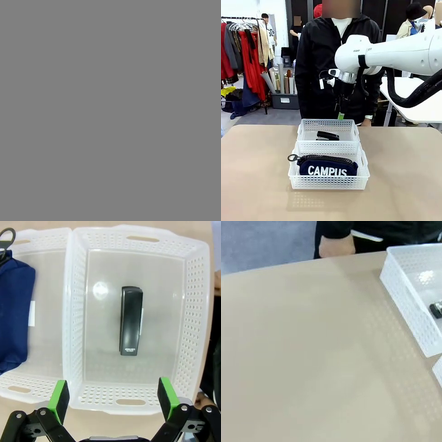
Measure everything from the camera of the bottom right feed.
Comparing the surface at (401,288) with the surface at (263,356), the object at greater depth is the surface at (401,288).
The surface at (245,224) sits deeper in the scene than the surface at (423,232), by 46.2 inches.
A string stretched from the surface at (263,356) to the surface at (255,277) would measure 6.4 inches.
The surface at (268,253) is at a depth of 74.2 inches.
In this image, the depth of the surface at (423,353) is roughly 23.0 inches.
The camera is separated from the surface at (255,277) by 23.0 inches.
Measured point to point, the surface at (401,288) and the surface at (423,232) are 11.8 inches apart.
